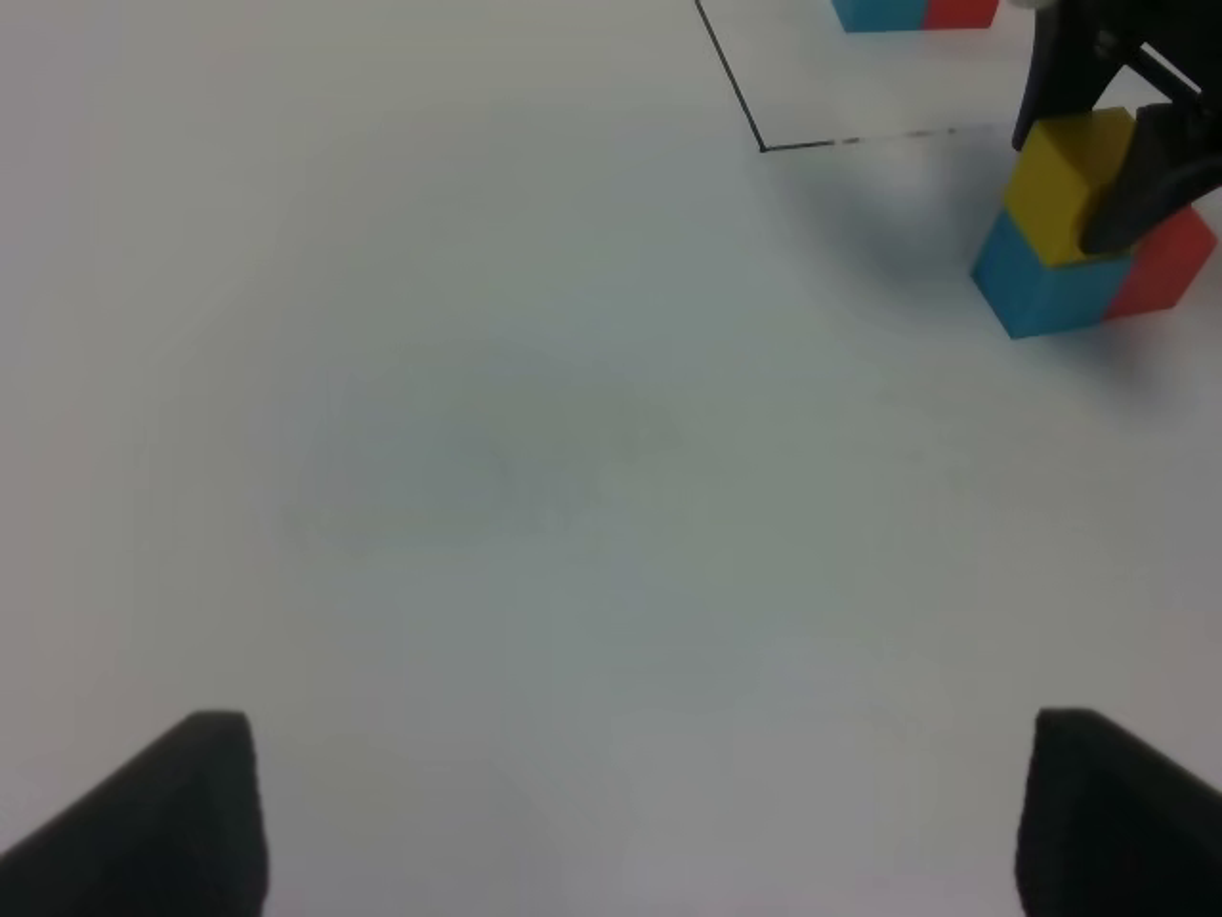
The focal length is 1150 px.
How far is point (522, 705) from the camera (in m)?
0.353
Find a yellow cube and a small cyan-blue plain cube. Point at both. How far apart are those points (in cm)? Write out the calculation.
Yellow cube: at (1072, 161), depth ≈ 41.3 cm
Small cyan-blue plain cube: at (1033, 297), depth ≈ 45.2 cm
Gap across the image ≈ 4.2 cm
Depth gap = 45.2 - 41.3 = 3.9 cm
Distance = sqrt(gap across the image^2 + depth gap^2) = sqrt(4.2^2 + 3.9^2) = 5.7 cm
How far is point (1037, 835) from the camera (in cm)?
9.5
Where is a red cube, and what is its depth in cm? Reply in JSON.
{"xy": [1173, 253], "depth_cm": 45.2}
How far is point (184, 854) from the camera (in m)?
0.095
